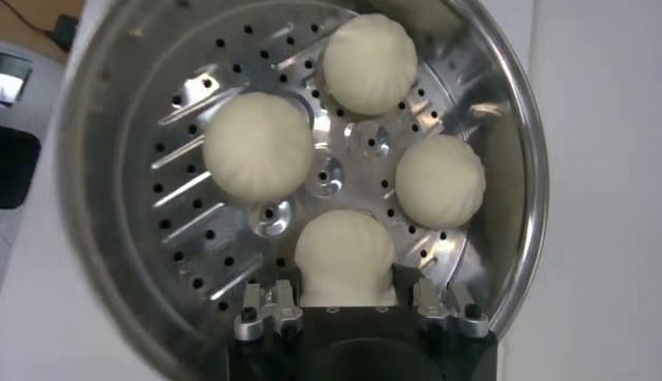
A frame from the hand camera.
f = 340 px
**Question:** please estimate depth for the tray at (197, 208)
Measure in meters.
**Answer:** I'd estimate 0.240 m.

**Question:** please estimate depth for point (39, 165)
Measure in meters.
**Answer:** I'd estimate 0.337 m.

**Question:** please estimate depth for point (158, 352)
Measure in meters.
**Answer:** I'd estimate 0.165 m.

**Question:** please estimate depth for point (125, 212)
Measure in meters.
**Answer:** I'd estimate 0.217 m.

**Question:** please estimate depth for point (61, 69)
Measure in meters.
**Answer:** I'd estimate 0.780 m.

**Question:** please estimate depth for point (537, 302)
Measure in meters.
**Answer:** I'd estimate 0.457 m.

